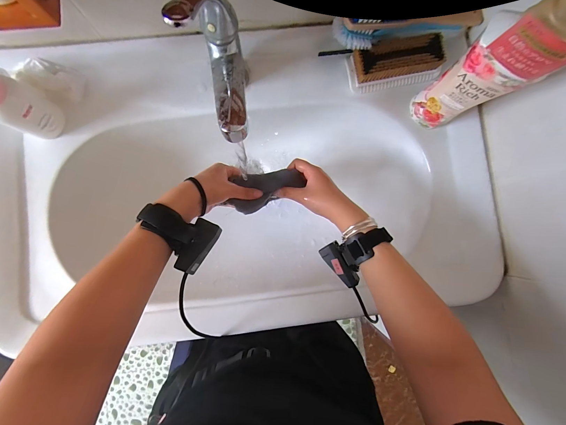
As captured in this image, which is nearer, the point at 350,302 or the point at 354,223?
the point at 354,223

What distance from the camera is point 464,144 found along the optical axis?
45.0 centimetres

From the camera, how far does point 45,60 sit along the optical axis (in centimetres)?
42.2

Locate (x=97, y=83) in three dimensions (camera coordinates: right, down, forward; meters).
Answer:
(-0.308, -0.212, 0.444)

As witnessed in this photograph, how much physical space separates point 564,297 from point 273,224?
1.459 ft

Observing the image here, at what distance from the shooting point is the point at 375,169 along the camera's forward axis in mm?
524

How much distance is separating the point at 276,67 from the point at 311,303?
1.304 ft

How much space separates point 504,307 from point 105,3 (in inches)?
29.36

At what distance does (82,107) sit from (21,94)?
0.080 m

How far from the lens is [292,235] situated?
21.34 inches

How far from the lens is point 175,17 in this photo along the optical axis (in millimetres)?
229

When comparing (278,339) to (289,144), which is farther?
(289,144)

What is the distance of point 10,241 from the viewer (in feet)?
1.356

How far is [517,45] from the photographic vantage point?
25.9 cm

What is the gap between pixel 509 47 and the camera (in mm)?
266

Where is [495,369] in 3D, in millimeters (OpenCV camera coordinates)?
(352, 260, 444)

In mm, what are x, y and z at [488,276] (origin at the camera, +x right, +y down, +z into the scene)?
(332, 103, 432)

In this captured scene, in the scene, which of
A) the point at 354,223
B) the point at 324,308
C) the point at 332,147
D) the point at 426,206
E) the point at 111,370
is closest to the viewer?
the point at 111,370

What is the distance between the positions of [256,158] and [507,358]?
22.12 inches

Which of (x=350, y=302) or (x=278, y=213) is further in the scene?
(x=278, y=213)

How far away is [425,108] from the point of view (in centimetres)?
42.0

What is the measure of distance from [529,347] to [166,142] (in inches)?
26.39

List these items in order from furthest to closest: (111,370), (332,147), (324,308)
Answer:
(332,147) > (324,308) > (111,370)
